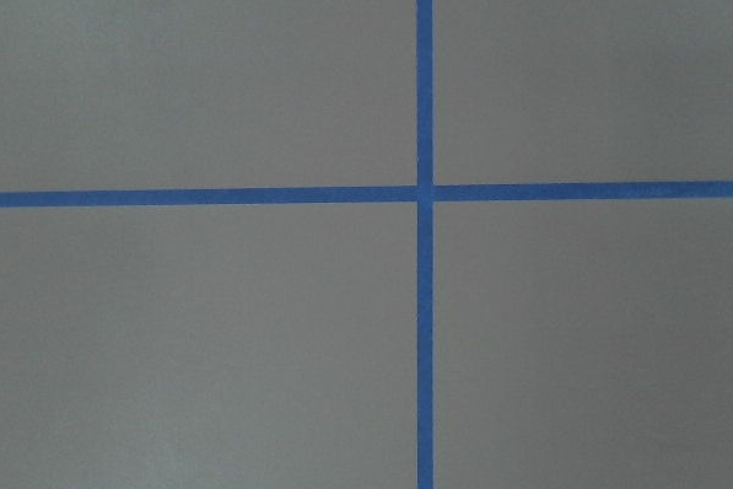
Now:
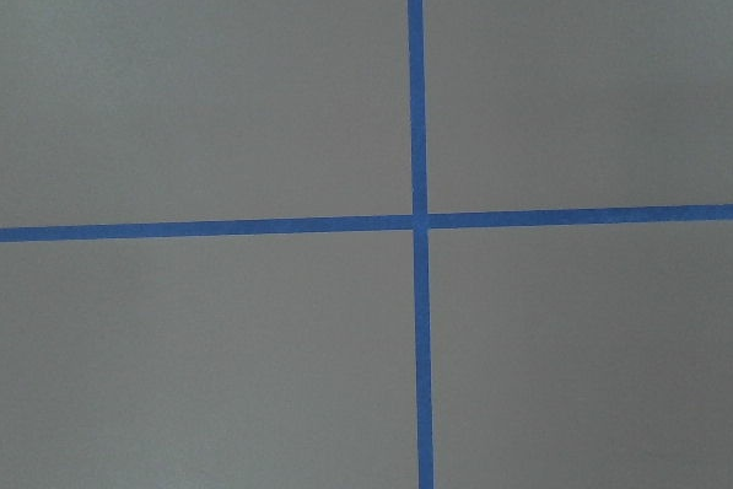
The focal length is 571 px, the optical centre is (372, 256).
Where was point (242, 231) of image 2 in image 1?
[235, 200]
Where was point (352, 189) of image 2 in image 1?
[353, 157]
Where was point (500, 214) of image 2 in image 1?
[511, 187]
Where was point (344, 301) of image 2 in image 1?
[342, 277]
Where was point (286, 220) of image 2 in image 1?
[282, 189]
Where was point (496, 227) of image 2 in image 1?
[506, 201]
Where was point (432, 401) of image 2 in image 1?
[433, 383]
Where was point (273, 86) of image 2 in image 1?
[269, 44]
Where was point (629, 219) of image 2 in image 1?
[649, 194]
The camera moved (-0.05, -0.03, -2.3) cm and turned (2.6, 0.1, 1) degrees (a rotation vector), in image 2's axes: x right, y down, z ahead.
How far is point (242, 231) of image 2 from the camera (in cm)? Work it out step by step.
Match in image 1: (235, 200)
Lens distortion: small
Without the rotation = (235, 200) rotated by (-2.6, -0.1, -1) degrees = (234, 228)
Parallax in x = 234 − 242 = -8 px, too small to triangulate
Depth ≈ 38.5 cm
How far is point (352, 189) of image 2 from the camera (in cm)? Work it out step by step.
Match in image 1: (353, 157)
Lens distortion: small
Without the rotation = (353, 157) rotated by (-2.6, -0.1, -1) degrees = (351, 184)
Parallax in y = 184 − 189 = -5 px, too small to triangulate
Depth ≈ 37.7 cm
